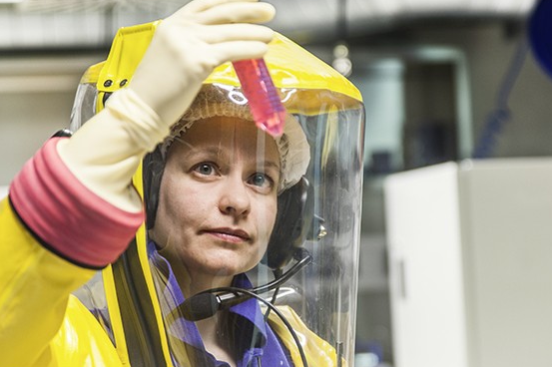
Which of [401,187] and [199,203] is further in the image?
[401,187]

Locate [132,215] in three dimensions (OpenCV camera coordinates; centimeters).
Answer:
(-13, 3, 86)

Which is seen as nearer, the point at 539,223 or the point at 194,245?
the point at 194,245

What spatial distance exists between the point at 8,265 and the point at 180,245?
308mm

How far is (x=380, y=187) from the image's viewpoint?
19.4 ft

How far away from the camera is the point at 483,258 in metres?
3.72

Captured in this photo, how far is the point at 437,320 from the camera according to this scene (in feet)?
12.9

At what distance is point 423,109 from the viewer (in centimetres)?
598

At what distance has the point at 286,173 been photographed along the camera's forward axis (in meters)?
1.18

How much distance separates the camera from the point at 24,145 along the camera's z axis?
5620 mm

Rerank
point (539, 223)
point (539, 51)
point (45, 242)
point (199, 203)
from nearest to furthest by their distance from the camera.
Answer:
point (45, 242), point (199, 203), point (539, 223), point (539, 51)

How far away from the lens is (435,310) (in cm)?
393

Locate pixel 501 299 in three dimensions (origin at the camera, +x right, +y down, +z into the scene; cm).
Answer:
(86, 44, 373)

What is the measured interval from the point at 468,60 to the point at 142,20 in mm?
1967

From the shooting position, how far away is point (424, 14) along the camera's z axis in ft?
16.6

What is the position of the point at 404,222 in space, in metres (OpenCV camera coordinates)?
(0.55, 0.17, 4.23)

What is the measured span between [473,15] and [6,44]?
2438 mm

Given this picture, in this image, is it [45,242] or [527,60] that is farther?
[527,60]

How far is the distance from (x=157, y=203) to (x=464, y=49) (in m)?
4.96

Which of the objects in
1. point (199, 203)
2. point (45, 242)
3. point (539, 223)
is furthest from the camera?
point (539, 223)

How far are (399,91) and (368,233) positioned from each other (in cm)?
89

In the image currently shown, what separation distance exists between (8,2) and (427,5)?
209cm

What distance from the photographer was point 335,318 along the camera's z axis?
47.6 inches
